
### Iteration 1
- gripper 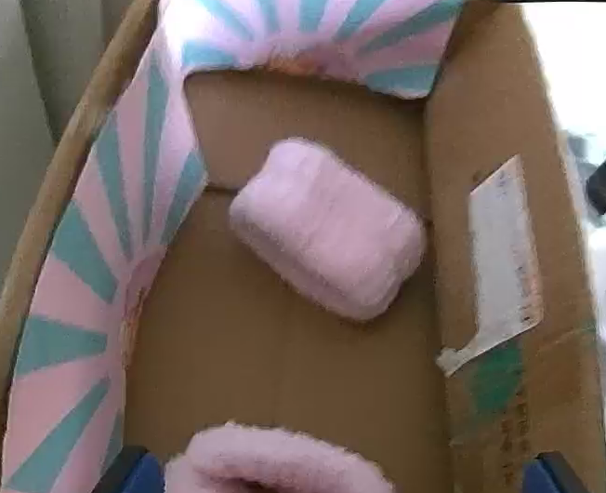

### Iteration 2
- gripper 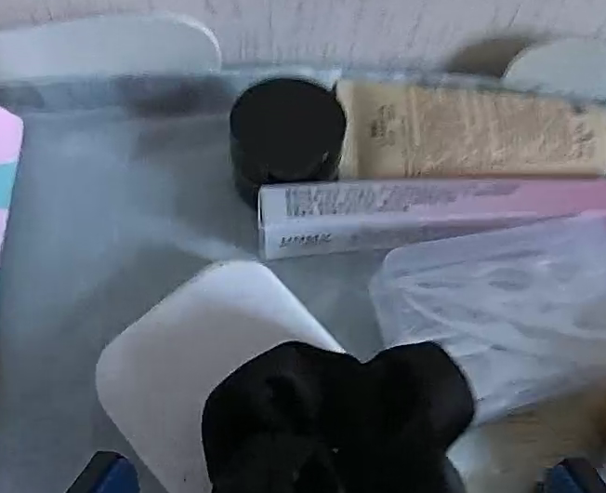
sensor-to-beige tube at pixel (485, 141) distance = 187 millimeters.
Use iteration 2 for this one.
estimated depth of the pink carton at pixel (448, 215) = 175 millimeters.
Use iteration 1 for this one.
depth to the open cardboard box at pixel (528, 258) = 212 millimeters.
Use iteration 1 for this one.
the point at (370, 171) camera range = 316 millimeters.
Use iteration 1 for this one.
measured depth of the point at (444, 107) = 313 millimeters.
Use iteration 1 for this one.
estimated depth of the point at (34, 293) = 165 millimeters.
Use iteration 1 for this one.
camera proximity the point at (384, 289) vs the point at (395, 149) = The point at (384, 289).
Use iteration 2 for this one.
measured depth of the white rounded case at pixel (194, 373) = 147 millimeters.
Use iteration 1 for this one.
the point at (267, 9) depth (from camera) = 296 millimeters.
